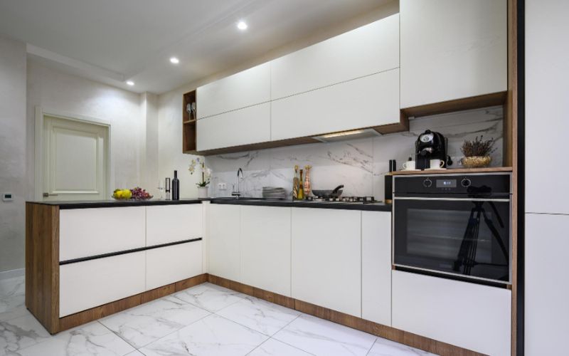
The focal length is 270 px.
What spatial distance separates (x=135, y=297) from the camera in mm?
2387

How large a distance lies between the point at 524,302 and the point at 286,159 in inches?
89.1

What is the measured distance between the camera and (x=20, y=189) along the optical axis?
324 cm

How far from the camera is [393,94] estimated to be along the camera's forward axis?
6.68 feet

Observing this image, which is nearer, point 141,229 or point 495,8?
point 495,8

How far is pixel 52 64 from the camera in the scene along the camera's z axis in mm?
3590

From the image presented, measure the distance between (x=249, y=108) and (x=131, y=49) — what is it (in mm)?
1808

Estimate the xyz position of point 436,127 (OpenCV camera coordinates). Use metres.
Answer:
(1.24, -0.41, 2.21)

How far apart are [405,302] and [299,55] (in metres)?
2.23

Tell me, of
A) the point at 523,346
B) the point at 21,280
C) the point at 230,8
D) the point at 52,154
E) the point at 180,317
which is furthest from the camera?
the point at 52,154

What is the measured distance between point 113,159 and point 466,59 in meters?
4.66

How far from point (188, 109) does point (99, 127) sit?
1770 mm

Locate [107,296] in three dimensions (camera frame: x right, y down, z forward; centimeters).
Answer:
(-144, 96, 220)

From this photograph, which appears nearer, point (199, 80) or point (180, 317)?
point (180, 317)

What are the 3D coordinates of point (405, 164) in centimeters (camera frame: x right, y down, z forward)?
(89, -10, 199)

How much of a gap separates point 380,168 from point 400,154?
0.66 feet

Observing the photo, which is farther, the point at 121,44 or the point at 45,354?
the point at 121,44

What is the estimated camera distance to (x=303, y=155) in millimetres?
2984

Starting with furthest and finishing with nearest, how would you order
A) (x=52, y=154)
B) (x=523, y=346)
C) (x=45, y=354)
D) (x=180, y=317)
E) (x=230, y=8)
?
1. (x=52, y=154)
2. (x=230, y=8)
3. (x=180, y=317)
4. (x=45, y=354)
5. (x=523, y=346)

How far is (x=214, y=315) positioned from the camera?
7.26ft

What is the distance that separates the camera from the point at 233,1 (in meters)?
2.48

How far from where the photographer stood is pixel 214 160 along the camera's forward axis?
12.8 feet

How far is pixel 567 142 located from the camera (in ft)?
4.47
